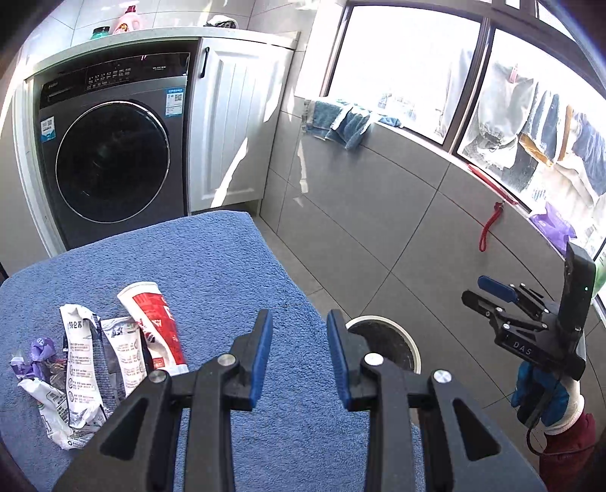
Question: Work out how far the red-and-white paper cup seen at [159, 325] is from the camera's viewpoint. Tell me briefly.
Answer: 207 mm.

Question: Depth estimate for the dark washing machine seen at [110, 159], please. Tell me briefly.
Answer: Close to 561 mm.

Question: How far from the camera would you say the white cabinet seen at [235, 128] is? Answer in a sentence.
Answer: I'd say 846 mm.

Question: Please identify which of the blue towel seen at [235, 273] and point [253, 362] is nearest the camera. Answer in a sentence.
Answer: Point [253, 362] is closer to the camera.

